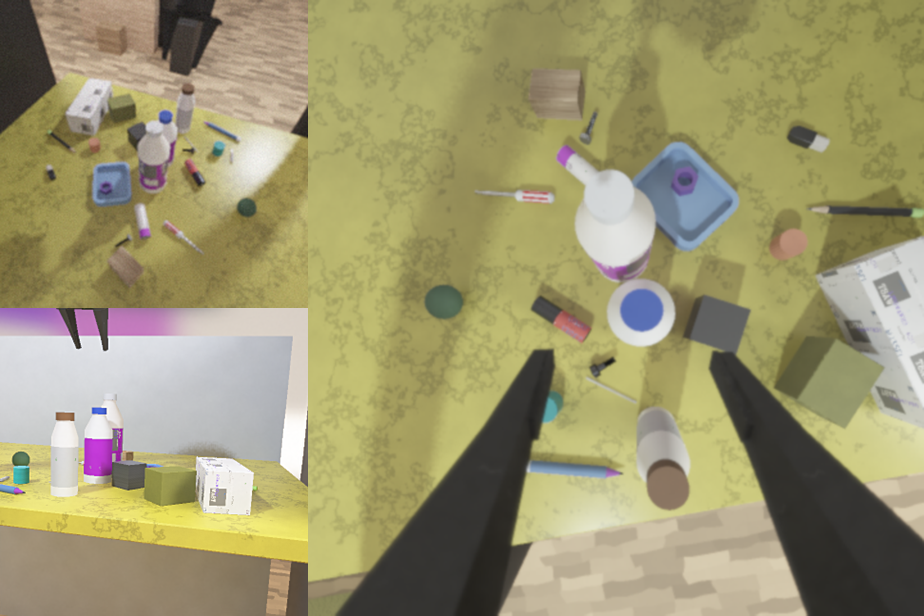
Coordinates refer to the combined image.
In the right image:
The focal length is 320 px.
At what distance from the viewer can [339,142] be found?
39.9cm

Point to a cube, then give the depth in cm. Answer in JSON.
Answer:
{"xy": [716, 323], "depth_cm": 31.4}

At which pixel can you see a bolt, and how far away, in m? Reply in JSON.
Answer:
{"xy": [601, 367], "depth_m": 0.354}

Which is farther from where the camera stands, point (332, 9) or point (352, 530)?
point (332, 9)

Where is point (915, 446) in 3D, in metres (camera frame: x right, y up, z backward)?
(0.310, -0.145, -0.342)

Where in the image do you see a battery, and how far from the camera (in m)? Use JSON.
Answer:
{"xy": [561, 318], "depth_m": 0.350}

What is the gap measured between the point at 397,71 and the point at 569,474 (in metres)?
0.54

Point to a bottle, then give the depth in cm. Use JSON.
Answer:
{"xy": [641, 312], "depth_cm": 21.9}

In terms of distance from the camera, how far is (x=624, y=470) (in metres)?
0.36

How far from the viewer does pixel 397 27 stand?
0.40 metres

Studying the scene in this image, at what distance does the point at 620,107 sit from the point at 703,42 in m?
0.12

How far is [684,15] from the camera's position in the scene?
1.242 ft

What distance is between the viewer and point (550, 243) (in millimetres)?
376

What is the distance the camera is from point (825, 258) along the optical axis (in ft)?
1.17

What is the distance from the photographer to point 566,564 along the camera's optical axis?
1091mm

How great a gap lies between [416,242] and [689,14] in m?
0.42

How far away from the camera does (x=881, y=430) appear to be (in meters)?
0.34

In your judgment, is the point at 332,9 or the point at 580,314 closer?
the point at 580,314

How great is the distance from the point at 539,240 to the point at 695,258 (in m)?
0.18

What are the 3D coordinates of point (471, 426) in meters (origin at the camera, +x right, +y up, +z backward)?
(-0.171, -0.140, -0.371)

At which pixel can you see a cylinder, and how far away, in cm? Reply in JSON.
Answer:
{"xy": [553, 406], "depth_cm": 33.7}
